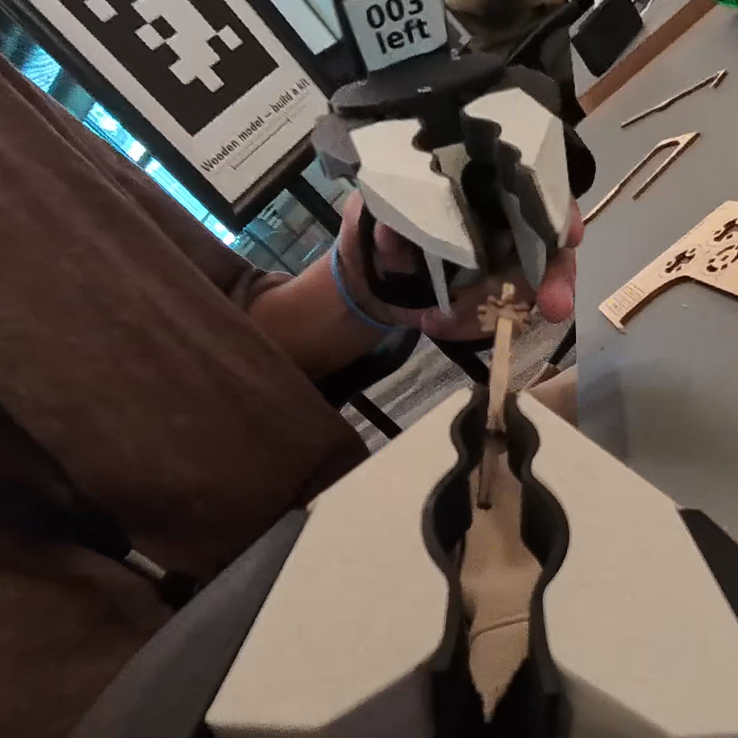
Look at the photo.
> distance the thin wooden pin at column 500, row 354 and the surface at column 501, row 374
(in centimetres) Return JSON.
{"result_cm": 0.7}
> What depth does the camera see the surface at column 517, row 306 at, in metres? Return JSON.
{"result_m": 0.159}
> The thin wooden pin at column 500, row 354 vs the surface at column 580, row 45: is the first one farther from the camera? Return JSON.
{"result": false}
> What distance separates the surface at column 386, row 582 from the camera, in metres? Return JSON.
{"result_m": 0.081}
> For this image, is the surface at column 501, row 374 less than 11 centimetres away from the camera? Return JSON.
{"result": false}
